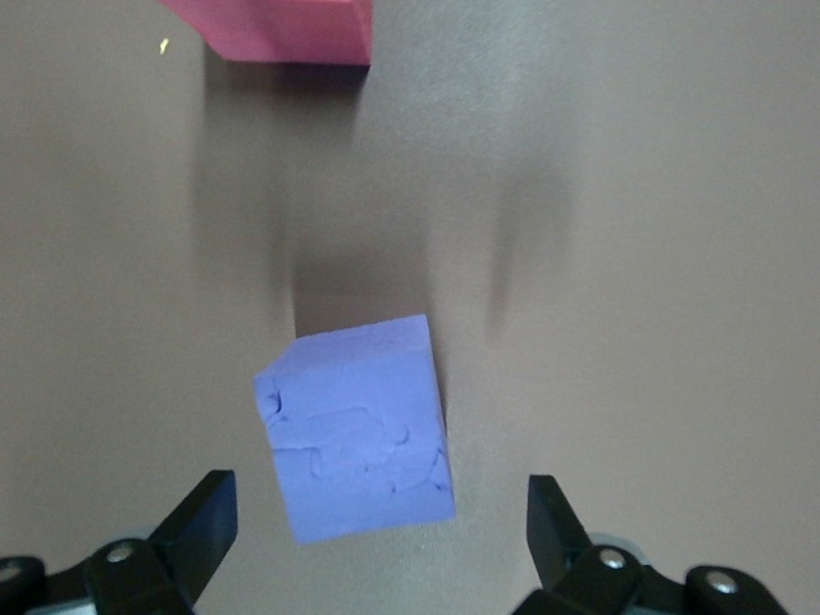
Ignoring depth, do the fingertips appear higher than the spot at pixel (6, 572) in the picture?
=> yes
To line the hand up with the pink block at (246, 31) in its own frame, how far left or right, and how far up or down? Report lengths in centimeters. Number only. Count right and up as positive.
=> (-4.6, 15.7)
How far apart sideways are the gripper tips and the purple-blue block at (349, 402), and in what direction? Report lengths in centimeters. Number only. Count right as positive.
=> -1.1
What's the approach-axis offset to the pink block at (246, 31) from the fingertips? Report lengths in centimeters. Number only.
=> 1.6
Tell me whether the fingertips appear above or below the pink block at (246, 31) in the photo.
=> below
